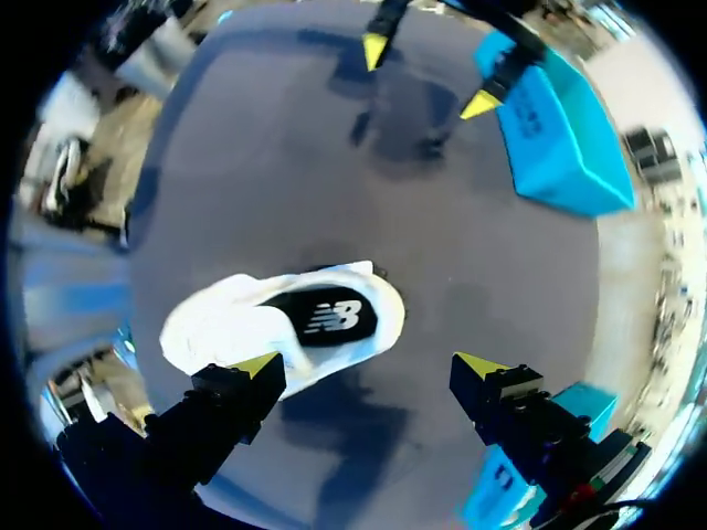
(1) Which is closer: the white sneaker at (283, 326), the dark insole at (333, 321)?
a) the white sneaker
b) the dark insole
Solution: a
